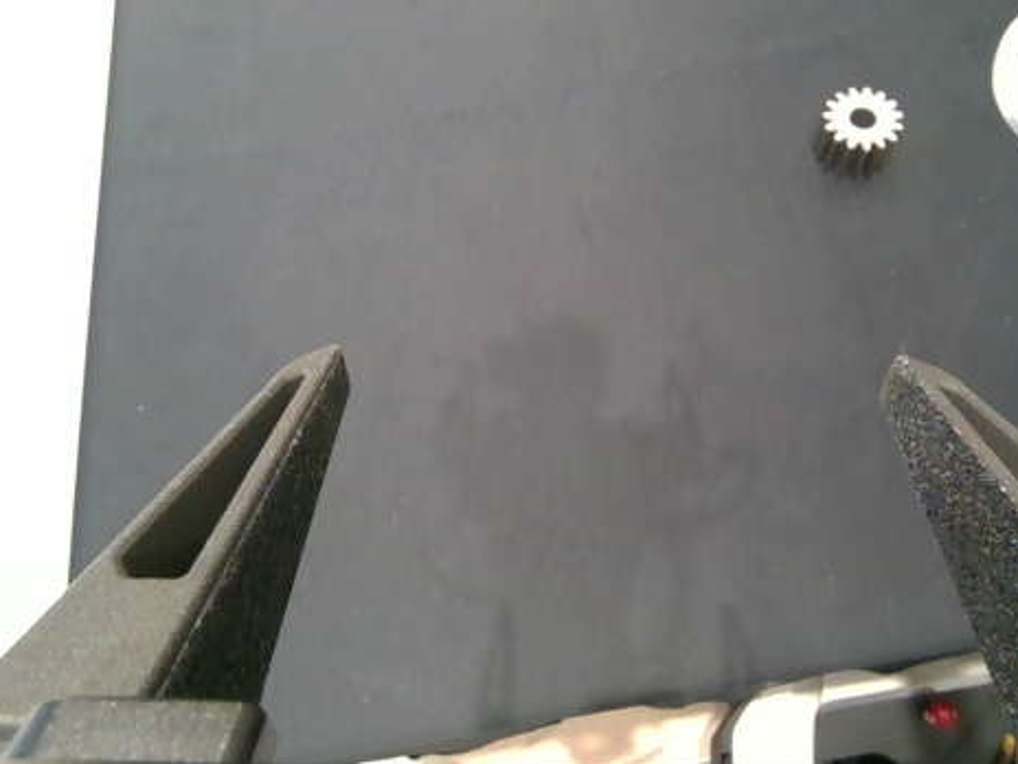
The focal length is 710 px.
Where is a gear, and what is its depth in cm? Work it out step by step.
Location: (856, 135)
Edges: (843, 174), (873, 92)
Size in pixels = √((873 - 843)² + (174 - 92)²) = 87 px
Physical size ≈ 4.6 cm
Distance = focal length × physical size / size in pixels = 710 × 4.6 / 87 = 37.5 cm
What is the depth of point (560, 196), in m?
0.416
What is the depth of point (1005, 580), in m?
0.091
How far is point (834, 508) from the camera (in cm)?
34.5
